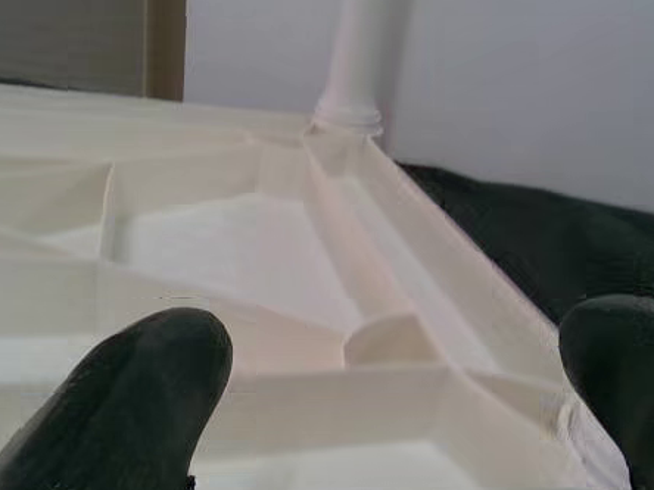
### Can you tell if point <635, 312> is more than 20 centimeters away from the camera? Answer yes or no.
No.

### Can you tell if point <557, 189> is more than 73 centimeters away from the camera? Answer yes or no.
No.

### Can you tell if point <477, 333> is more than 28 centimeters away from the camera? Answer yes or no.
No.

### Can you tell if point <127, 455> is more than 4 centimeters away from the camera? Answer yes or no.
Yes.

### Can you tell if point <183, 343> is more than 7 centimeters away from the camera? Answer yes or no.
Yes.

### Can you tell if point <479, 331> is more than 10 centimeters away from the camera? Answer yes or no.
Yes.

